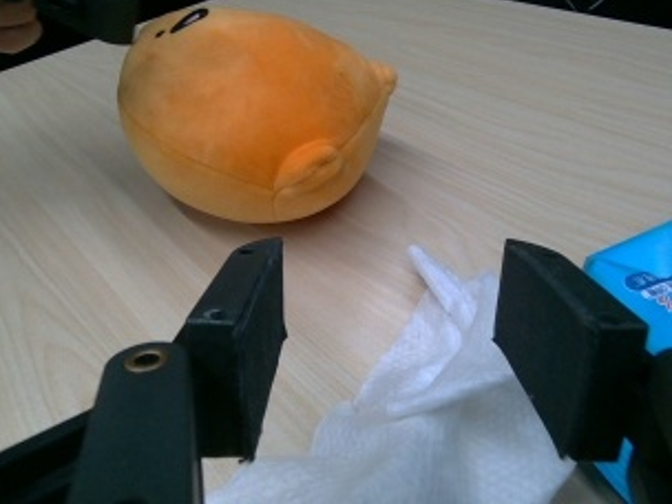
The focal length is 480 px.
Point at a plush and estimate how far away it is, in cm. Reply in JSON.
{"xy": [253, 98], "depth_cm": 21.5}
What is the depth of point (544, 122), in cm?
33.2
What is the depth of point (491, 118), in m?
0.34
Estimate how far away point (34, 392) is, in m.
0.21
